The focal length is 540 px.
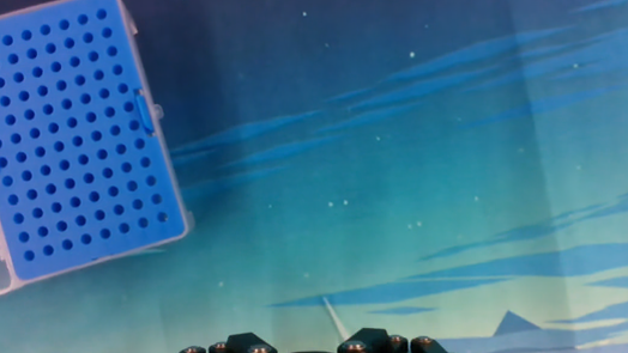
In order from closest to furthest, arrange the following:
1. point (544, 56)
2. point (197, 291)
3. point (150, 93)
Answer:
point (150, 93), point (197, 291), point (544, 56)

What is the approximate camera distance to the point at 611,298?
0.307 meters

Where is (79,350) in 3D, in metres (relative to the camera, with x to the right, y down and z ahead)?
(-0.124, 0.092, 0.283)

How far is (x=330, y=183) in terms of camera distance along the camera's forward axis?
29.9cm

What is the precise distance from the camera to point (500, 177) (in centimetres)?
30.6

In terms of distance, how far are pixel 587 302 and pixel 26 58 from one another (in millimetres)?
319

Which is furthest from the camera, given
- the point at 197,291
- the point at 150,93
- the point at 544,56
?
the point at 544,56

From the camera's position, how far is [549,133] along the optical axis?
1.014ft

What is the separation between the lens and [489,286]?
0.302 metres

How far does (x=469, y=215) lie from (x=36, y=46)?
23.7cm

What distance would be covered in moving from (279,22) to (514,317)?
210 millimetres

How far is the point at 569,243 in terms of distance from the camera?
1.005ft

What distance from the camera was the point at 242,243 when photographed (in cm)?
29.3

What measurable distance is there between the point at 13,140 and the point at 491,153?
24.6cm

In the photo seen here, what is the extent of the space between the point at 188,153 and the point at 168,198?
0.043 m

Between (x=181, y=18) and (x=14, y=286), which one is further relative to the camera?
(x=181, y=18)

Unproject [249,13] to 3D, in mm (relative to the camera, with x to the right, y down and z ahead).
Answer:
(-35, -89, 300)

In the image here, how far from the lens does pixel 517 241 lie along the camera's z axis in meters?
0.304

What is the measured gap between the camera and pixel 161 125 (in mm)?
293

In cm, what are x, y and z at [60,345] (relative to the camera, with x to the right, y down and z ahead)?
(-13.4, 8.9, 28.3)

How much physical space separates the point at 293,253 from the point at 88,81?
0.134 meters

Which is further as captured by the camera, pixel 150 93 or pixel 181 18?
pixel 181 18
